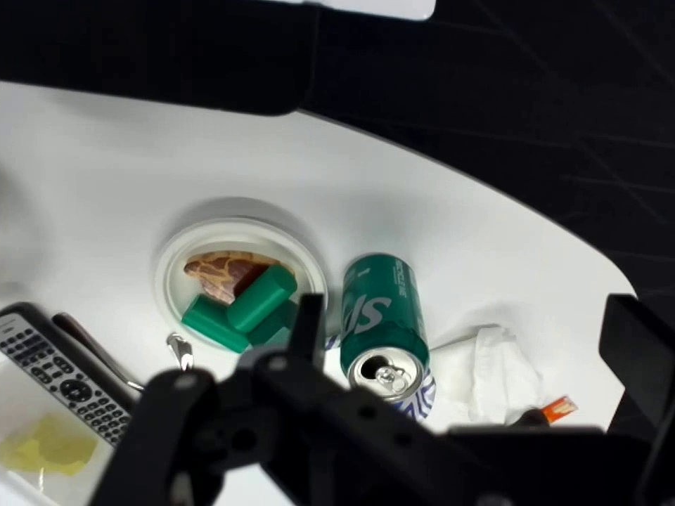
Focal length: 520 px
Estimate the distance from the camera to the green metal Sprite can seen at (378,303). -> It's 38.7 cm away.
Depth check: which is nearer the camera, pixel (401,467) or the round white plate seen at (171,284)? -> Pixel (401,467) is in front.
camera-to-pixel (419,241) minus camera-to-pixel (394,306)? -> 6.5 cm, approximately.
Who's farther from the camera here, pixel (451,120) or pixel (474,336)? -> That's pixel (451,120).
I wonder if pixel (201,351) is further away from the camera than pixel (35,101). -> yes
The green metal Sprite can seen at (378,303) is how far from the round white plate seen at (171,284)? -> roughly 19.6 cm
